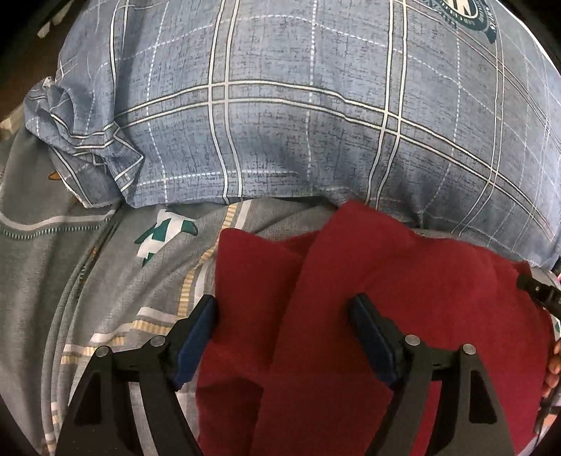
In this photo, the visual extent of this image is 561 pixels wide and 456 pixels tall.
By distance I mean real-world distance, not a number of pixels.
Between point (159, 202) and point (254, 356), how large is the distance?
185mm

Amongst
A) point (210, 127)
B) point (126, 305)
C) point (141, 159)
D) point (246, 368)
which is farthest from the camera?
point (141, 159)

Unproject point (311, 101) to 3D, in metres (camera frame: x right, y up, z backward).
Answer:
(0.023, 0.105, -0.144)

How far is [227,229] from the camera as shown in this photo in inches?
5.13

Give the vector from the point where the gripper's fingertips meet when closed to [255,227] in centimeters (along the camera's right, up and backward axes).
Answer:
(-2.1, 4.3, -4.4)

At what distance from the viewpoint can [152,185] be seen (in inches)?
7.75

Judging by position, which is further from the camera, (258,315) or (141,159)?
(141,159)

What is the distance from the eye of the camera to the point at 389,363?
64 millimetres

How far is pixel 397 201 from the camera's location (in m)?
0.197

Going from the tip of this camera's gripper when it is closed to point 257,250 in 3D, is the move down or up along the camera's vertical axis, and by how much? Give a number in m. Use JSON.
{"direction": "up", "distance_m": 0.028}

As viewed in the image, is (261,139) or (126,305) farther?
(261,139)

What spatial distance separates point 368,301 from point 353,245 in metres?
0.047

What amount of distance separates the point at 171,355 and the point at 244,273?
0.201 feet

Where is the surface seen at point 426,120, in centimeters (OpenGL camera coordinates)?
(12.9, 10.5, -14.2)

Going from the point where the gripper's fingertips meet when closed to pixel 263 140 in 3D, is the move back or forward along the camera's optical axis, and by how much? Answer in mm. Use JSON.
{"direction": "forward", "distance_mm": 34}

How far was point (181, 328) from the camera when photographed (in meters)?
0.078

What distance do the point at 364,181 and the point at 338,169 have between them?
29mm

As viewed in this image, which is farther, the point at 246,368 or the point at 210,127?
the point at 210,127

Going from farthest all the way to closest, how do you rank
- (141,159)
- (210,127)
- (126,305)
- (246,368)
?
1. (141,159)
2. (210,127)
3. (126,305)
4. (246,368)

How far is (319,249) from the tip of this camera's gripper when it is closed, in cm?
3.6

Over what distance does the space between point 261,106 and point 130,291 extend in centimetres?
16.4

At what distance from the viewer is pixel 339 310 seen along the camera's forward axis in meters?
0.108

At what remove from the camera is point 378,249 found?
136 mm

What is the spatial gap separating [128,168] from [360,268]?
0.759ft

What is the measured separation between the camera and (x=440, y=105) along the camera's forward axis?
0.133 m

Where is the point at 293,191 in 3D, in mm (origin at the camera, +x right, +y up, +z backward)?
(10, 42, -198)

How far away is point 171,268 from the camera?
0.140 meters
